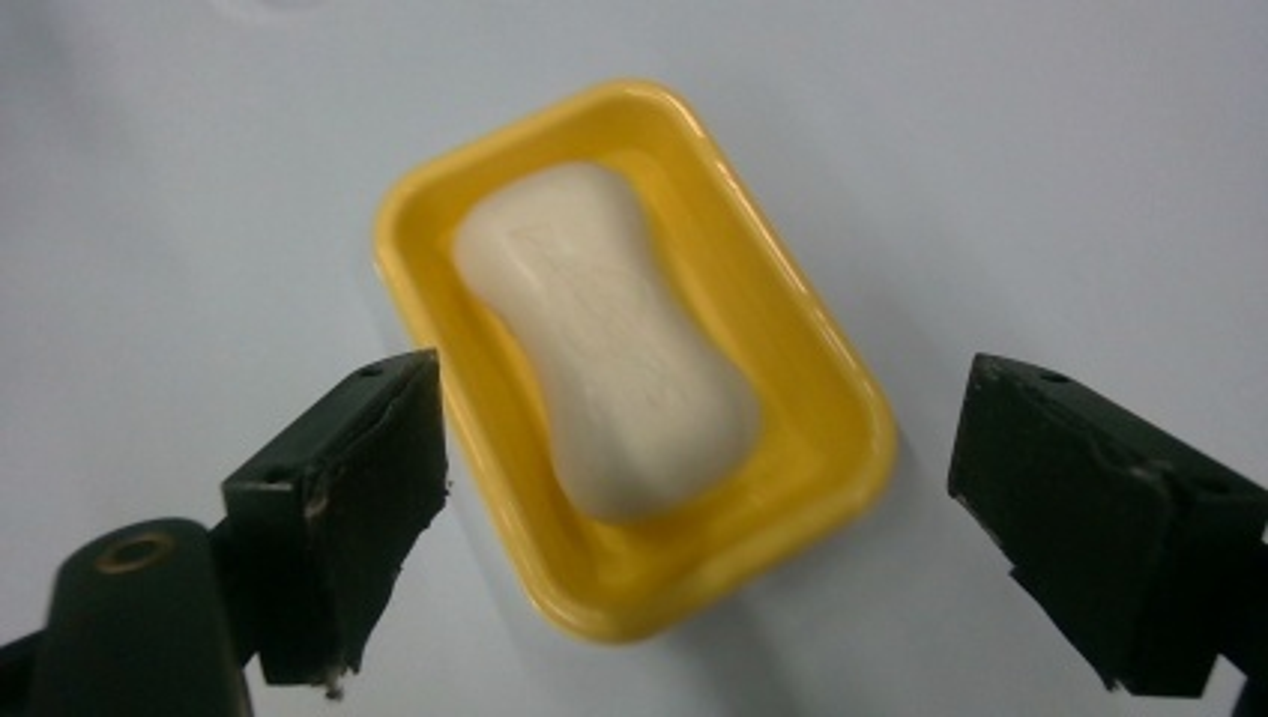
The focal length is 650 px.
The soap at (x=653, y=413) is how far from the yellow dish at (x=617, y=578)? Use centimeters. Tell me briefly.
About 4.0 cm.
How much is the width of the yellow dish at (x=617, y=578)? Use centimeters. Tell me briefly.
That'd be about 9.0 cm.
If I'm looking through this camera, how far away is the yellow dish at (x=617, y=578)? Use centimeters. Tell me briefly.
About 15.1 cm from the camera.
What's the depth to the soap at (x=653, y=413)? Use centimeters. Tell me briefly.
Its depth is about 14.6 cm.
